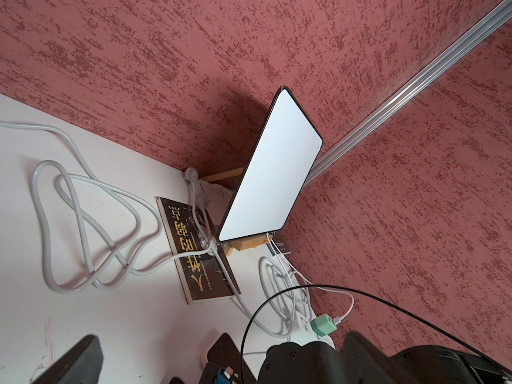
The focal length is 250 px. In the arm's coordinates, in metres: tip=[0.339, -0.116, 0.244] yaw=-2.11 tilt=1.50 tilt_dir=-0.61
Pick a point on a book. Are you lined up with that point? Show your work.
Book: at (203, 280)
Where the gripper would land if lowered vertically: below the picture
Offset right in the picture ≈ 0.155 m
Offset up in the picture ≈ 0.258 m
Picture right, in the arm's axes = (cos(yaw), sin(yaw)) = (cos(-2.11), sin(-2.11)) = (-0.513, -0.858)
Picture up, in the arm's axes = (-sin(yaw), cos(yaw)) = (0.858, -0.513)
Move = offset right * picture right + offset up * picture up = 0.155 * (-0.513, -0.858) + 0.258 * (0.858, -0.513) = (0.142, -0.265) m
New position = tip + move = (0.339, -0.116) + (0.142, -0.265) = (0.481, -0.381) m
Distance to move = sqrt(0.142^2 + (-0.265)^2) = 0.301 m
Lined up (within 0.02 m)? 0.301 >= 0.02, so no
